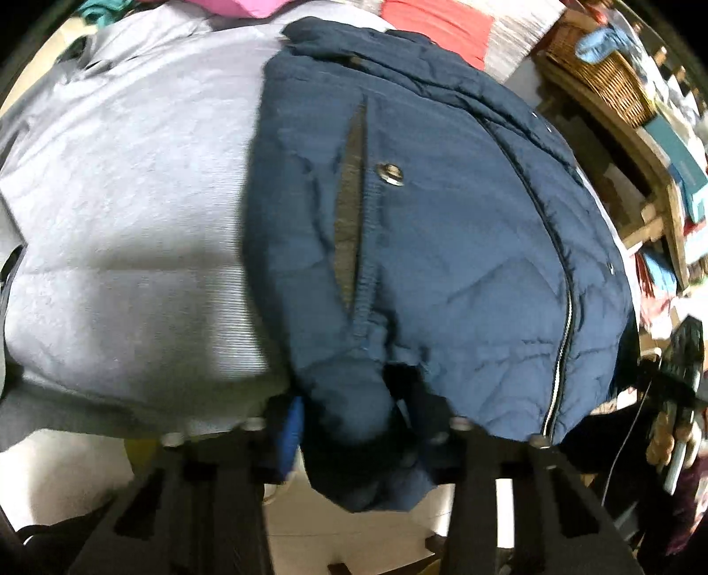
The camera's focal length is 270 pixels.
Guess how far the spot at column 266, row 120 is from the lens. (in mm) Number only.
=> 126
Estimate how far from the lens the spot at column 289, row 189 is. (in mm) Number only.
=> 107
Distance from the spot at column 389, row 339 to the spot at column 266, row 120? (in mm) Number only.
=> 139
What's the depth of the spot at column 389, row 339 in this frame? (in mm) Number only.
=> 117
